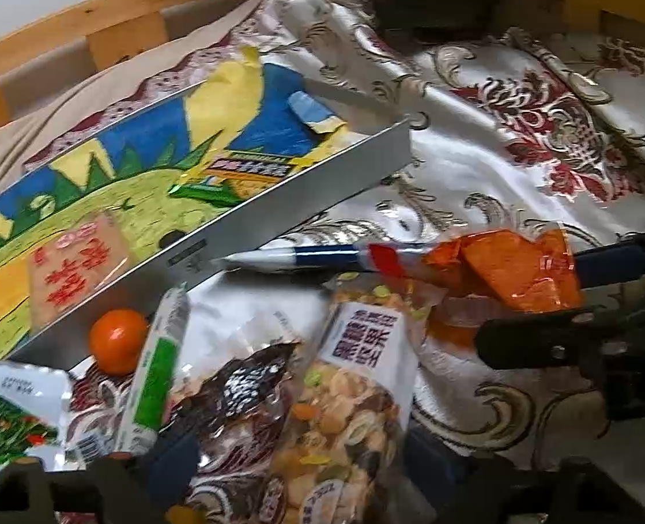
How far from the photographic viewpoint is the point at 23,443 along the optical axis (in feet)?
0.490

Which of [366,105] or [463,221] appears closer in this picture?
[463,221]

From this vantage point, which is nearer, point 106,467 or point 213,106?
point 106,467

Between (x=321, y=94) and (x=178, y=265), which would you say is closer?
(x=178, y=265)

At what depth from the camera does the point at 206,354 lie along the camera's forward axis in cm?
20.1

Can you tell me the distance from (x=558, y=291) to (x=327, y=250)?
0.352ft

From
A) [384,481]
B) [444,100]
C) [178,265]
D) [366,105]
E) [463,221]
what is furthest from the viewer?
[444,100]

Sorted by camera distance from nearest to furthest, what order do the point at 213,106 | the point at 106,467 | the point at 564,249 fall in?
the point at 106,467, the point at 564,249, the point at 213,106

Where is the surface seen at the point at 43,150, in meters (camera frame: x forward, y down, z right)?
(0.397, -0.140, -0.308)

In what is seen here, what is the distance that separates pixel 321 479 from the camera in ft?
0.413

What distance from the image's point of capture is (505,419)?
15.1cm

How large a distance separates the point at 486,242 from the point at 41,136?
488mm

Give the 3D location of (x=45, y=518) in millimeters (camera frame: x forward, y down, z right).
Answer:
(54, 44, -50)

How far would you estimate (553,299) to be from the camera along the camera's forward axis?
0.159 m

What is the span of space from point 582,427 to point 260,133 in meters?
0.323

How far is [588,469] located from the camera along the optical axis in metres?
0.077

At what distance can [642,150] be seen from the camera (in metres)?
0.251

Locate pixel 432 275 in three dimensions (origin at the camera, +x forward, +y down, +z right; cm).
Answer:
(18.6, 0.5, 4.8)

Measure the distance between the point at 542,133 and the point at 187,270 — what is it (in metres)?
0.296

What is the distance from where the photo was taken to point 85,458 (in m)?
0.159

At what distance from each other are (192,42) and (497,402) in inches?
22.21

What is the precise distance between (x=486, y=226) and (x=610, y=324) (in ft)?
0.558

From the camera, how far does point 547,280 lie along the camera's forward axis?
16.4 cm
